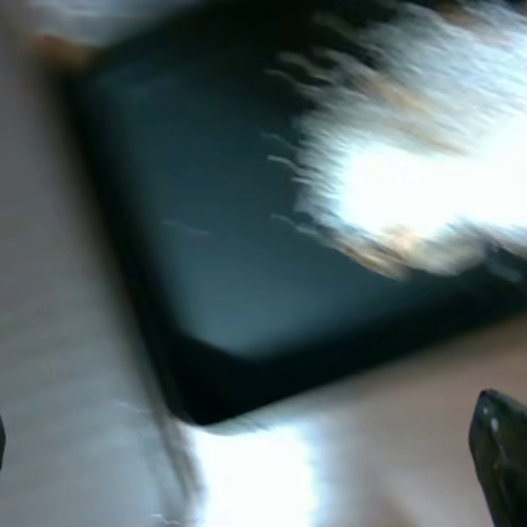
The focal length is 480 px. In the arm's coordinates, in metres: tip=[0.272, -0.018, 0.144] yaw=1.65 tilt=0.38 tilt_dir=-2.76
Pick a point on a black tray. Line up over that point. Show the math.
Black tray: at (268, 315)
Going straight down, the gripper lands at: (262, 309)
Error right in the image ≈ 0.003 m
Error up in the image ≈ -0.003 m
Image right, in the arm's axes = (cos(yaw), sin(yaw)) = (cos(1.65), sin(1.65)) = (-0.079, 0.997)
Image up, in the arm's axes = (-sin(yaw), cos(yaw)) = (-0.997, -0.079)
Move = error right × image right + error up × image up = 0.003 × (-0.079, 0.997) + (-0.003) × (-0.997, -0.079) = (0.003, 0.003) m
New position = tip + move = (0.272, -0.018) + (0.003, 0.003) = (0.275, -0.015) m
Length of the move = √(0.003² + 0.003²) = 0.004 m
Lined up already (within 0.02 m)? 0.004 < 0.02, so yes
